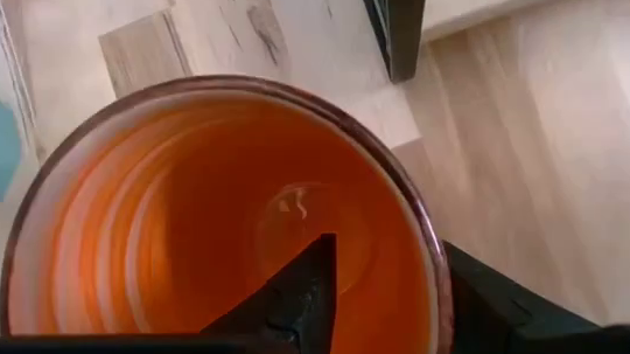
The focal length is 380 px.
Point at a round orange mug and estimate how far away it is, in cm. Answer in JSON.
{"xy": [218, 168], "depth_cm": 12.0}
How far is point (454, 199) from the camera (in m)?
0.167
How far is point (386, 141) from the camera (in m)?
0.171
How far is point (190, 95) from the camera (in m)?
0.080
